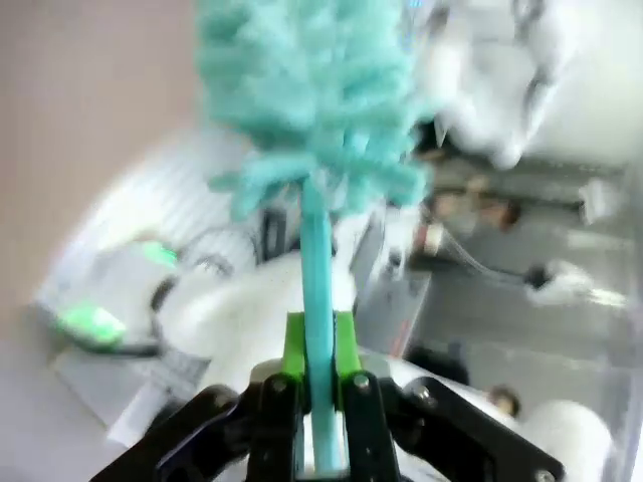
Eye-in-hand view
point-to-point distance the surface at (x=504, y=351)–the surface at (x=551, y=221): 1.38m.
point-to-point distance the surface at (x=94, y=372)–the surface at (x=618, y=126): 4.32m.
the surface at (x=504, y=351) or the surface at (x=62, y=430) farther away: The surface at (x=504, y=351).
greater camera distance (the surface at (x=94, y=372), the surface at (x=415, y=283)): The surface at (x=415, y=283).
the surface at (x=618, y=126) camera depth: 2.71m.
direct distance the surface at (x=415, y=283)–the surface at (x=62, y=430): 1.04m.
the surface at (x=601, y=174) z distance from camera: 3.05m.
